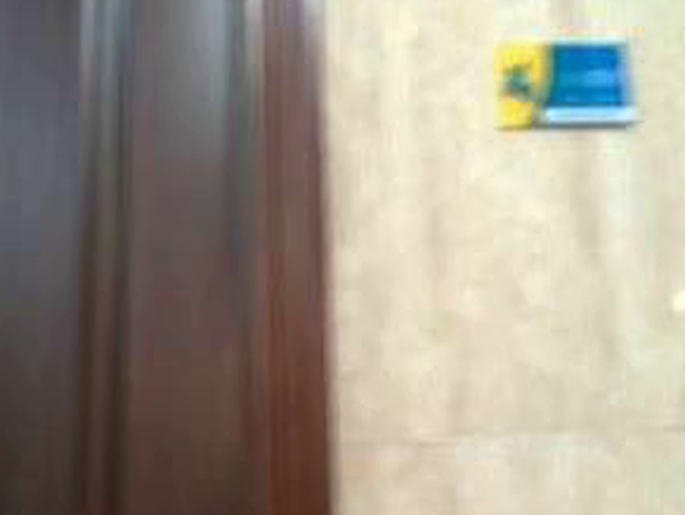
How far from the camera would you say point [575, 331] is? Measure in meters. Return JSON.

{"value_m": 0.638}

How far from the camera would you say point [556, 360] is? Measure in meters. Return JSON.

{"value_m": 0.630}

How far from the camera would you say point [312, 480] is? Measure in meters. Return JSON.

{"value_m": 0.575}

